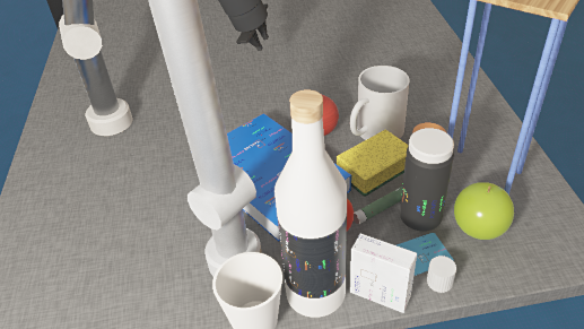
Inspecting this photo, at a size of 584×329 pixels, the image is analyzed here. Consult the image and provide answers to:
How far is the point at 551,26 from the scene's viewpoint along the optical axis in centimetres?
60.0

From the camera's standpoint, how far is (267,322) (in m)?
0.634

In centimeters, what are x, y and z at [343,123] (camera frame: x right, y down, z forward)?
(9.1, -7.1, 95.0)

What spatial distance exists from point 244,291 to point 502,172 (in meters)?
0.441

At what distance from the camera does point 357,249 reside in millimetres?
638

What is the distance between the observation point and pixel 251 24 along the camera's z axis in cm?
93.1

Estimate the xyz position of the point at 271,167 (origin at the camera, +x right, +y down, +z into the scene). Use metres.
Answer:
(-0.030, 0.005, 0.829)

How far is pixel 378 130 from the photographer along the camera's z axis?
88.6cm

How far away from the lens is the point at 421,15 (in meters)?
1.222

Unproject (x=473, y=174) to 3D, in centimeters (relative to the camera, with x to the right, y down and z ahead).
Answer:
(28.4, 1.6, 83.9)

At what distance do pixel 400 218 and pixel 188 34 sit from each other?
425 millimetres

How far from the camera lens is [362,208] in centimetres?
78.0

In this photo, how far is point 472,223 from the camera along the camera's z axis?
709mm

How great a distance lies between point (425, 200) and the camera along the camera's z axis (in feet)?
2.344

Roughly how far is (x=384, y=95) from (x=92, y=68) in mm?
463
